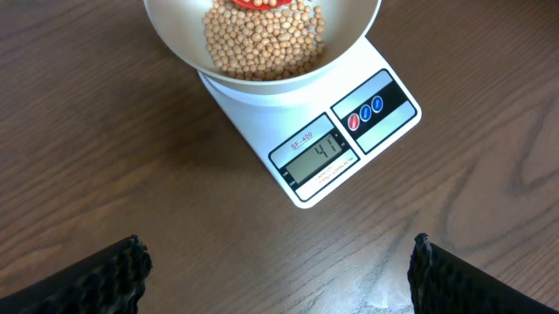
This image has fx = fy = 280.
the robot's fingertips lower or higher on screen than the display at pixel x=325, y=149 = lower
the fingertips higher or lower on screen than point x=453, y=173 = lower
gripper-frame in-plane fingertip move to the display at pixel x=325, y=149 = right 4 cm; down 4 cm
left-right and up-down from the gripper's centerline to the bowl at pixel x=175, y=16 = left 8 cm; up 7 cm
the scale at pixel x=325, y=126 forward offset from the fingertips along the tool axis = 18 cm
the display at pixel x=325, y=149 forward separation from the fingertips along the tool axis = 17 cm
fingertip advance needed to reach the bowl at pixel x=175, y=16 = 18 cm
